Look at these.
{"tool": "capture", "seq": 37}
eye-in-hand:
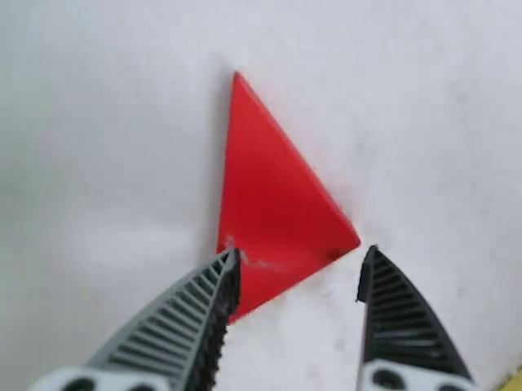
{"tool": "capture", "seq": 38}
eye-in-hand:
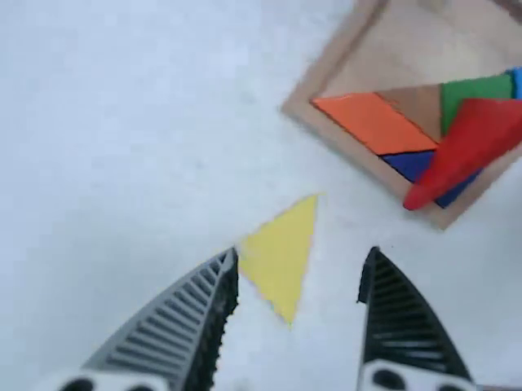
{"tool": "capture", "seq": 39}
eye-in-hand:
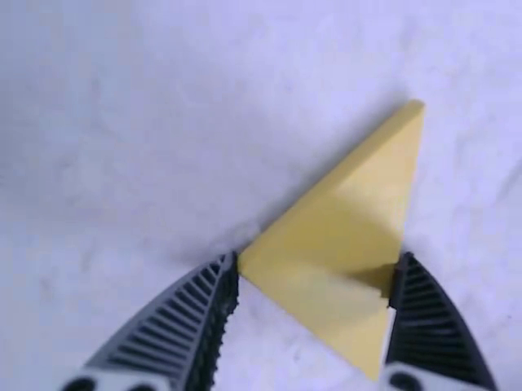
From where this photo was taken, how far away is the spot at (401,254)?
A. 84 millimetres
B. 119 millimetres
B
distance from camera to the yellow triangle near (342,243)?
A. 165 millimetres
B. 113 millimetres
B
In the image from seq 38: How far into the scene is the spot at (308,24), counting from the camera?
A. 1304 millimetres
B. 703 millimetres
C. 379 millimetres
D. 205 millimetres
D
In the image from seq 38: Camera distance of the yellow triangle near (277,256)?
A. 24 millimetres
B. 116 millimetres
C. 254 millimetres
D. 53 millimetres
C
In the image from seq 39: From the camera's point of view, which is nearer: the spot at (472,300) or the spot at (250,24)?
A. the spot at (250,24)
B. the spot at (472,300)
A
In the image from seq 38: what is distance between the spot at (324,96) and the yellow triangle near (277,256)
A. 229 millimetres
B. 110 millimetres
B
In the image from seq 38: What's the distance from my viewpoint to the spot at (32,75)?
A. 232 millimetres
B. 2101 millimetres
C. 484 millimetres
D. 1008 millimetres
A
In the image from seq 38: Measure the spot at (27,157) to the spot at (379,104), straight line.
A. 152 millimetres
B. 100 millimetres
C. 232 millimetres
C
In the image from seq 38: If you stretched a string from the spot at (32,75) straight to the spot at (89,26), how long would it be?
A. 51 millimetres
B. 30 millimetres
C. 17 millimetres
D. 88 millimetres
A
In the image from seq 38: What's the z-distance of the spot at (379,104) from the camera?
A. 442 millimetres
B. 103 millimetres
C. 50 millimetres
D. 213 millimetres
D
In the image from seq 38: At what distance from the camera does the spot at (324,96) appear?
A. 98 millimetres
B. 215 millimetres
B
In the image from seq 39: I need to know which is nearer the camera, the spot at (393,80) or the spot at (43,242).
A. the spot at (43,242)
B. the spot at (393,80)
B
